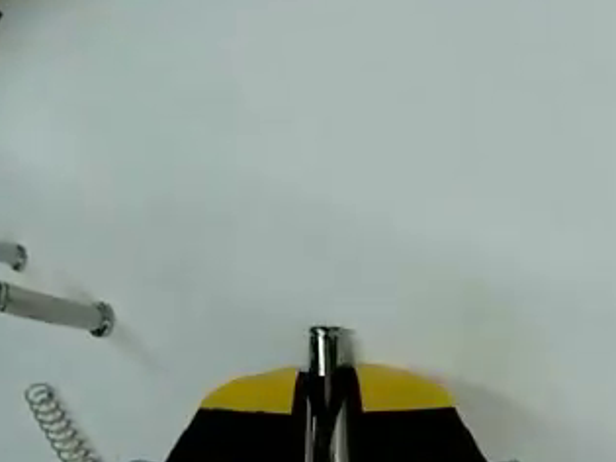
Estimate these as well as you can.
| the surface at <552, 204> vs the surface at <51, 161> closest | the surface at <552, 204> |
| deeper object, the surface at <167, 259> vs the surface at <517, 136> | the surface at <167, 259> |
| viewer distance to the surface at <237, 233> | 160 mm |
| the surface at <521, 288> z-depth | 116 mm |
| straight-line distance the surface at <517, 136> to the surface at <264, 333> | 113 mm |
